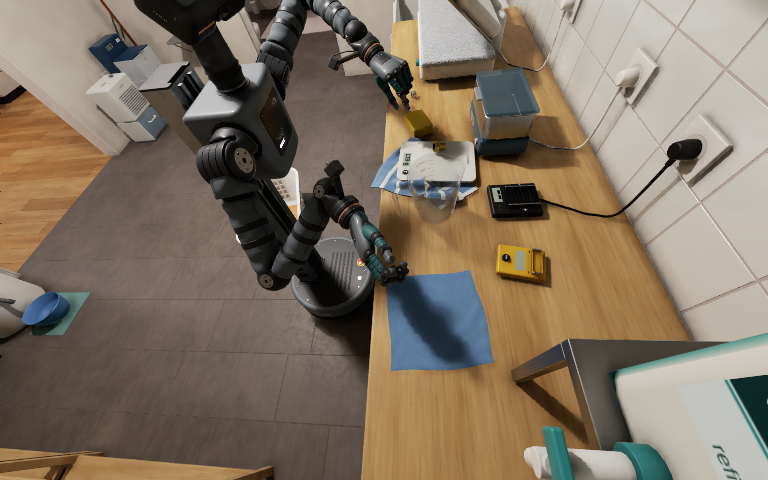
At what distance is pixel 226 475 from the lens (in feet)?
3.71

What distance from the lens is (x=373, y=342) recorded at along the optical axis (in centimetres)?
57.8

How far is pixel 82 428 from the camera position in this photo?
4.620 feet

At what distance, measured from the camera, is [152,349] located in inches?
62.52

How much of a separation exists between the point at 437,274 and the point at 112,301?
7.328ft

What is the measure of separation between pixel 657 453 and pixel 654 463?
0.01 metres

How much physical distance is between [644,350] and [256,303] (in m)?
1.74

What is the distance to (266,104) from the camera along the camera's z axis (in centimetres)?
66.5

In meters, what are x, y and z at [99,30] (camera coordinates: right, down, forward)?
(-2.639, -1.944, 2.577)

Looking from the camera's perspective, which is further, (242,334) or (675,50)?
(242,334)

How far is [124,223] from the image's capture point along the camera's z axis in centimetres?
217.9

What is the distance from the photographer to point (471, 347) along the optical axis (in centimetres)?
54.9

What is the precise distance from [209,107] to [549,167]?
0.86 m

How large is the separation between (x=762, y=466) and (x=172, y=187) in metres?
3.01

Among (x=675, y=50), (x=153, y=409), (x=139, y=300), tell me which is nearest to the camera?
(x=675, y=50)

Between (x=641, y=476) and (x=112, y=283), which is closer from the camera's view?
(x=641, y=476)

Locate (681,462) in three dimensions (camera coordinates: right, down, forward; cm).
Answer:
(21.2, 15.9, 19.8)

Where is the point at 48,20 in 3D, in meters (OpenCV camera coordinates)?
(-2.681, -1.754, 2.220)

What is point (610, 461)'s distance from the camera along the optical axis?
0.22 m

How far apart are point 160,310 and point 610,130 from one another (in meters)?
2.32

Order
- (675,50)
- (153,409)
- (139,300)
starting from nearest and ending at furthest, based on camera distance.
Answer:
(675,50), (153,409), (139,300)

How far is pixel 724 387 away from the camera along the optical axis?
0.17 m

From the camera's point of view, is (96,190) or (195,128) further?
(96,190)
